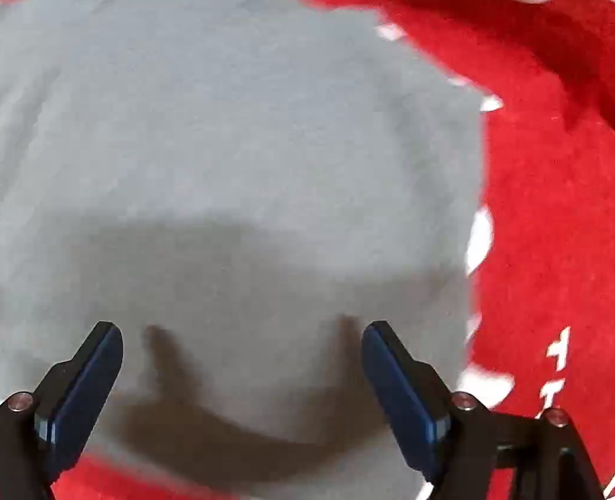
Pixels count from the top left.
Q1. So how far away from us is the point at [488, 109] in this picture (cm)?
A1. 20.9 cm or so.

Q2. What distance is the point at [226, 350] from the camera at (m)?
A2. The camera is 0.143 m from the point at [226, 350].

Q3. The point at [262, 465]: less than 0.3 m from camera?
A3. Yes.

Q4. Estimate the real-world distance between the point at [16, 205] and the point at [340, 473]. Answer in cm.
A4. 20.2 cm

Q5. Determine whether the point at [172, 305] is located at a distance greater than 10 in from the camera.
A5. No.

